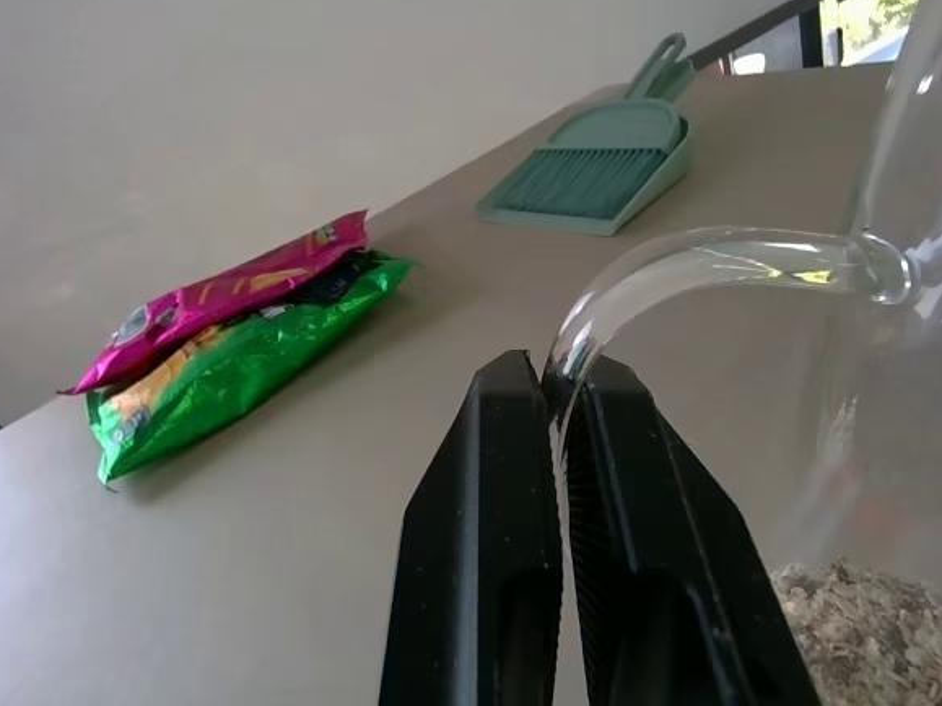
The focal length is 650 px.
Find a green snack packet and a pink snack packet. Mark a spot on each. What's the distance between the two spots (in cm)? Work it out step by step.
Green snack packet: at (243, 361), depth ≈ 33.8 cm
Pink snack packet: at (225, 296), depth ≈ 38.7 cm
Offset in the image plane ≈ 4.6 cm
Depth offset = 38.7 - 33.8 = 4.9 cm
Total distance = √(offset in the image plane² + depth offset²) = √(4.6² + 4.9²) = 6.7 cm
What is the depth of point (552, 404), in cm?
8.4
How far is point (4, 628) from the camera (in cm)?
25.3
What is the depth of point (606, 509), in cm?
6.4
